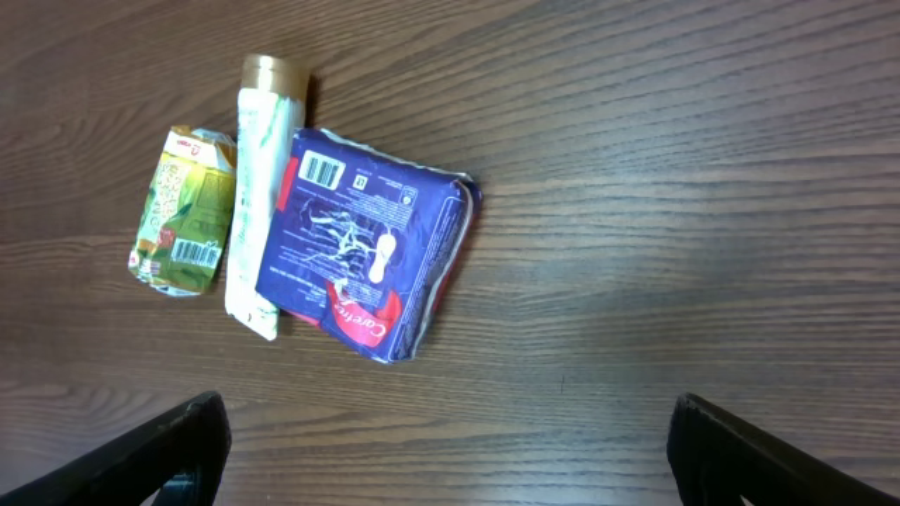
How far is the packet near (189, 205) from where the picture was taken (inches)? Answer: 14.3 inches
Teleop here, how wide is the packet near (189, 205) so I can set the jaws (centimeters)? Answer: 6.6 centimeters
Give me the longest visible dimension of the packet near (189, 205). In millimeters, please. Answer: 143 millimeters
